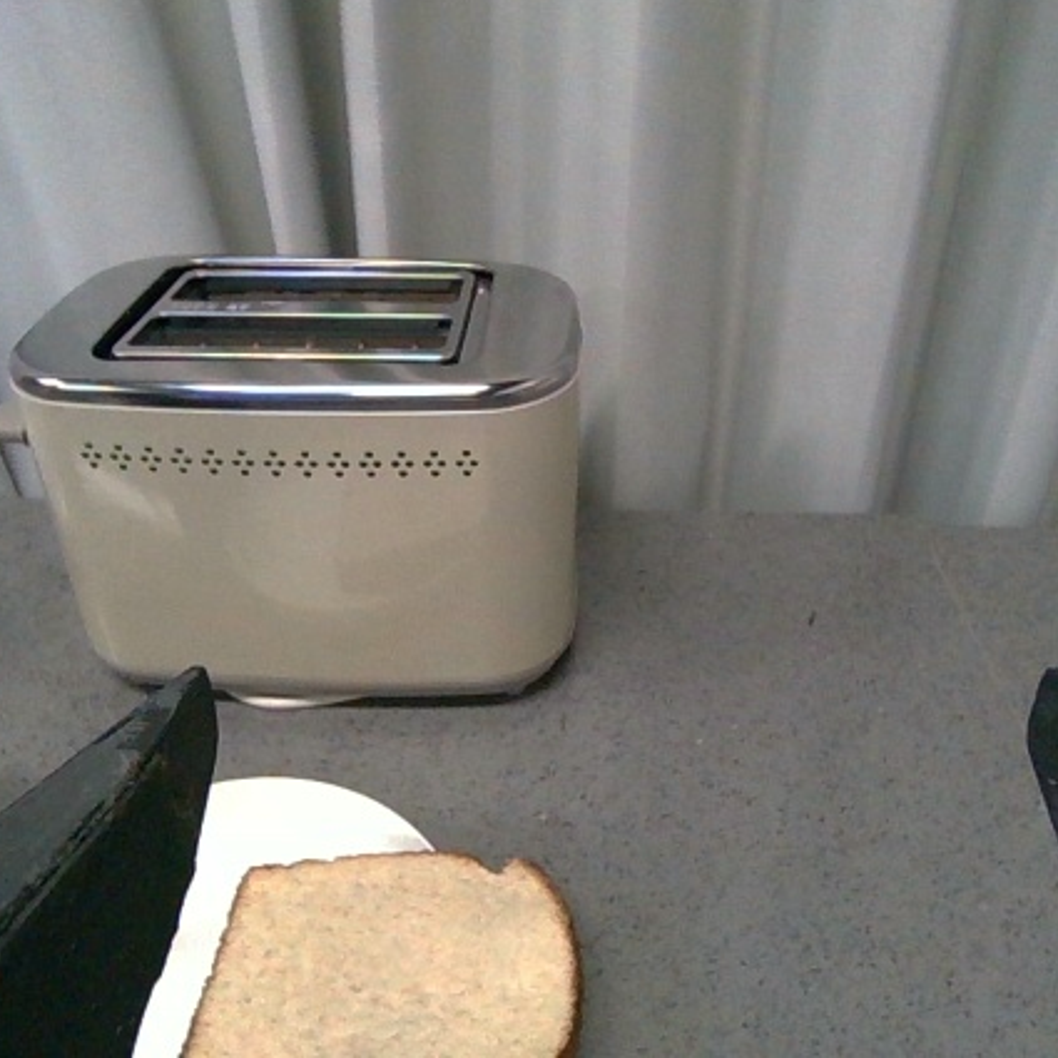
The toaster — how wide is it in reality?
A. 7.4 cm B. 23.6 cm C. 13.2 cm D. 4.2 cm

B

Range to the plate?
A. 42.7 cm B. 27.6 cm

A

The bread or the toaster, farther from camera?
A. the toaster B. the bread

A

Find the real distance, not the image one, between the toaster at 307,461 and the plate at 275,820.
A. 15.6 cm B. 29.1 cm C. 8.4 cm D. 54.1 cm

A

